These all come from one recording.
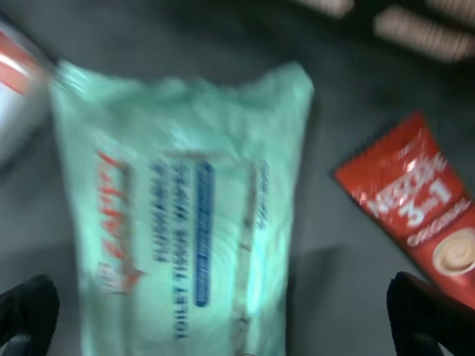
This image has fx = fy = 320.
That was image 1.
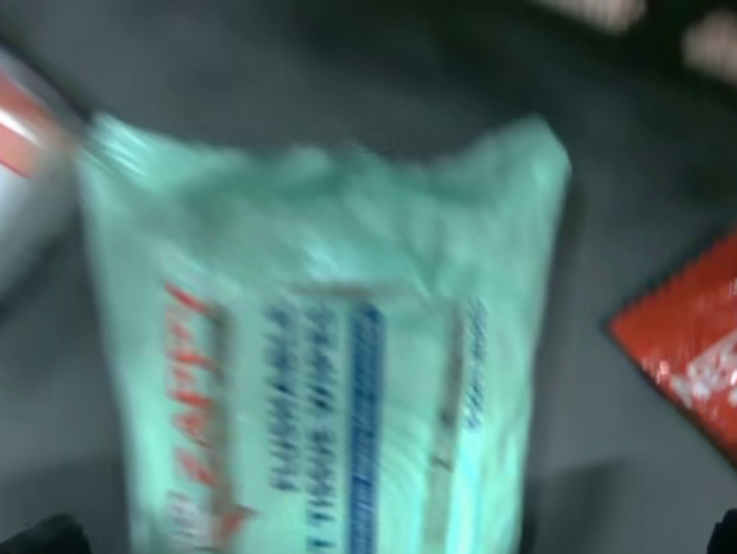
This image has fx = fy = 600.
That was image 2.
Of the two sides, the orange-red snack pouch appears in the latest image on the right.
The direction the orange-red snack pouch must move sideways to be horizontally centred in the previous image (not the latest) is left.
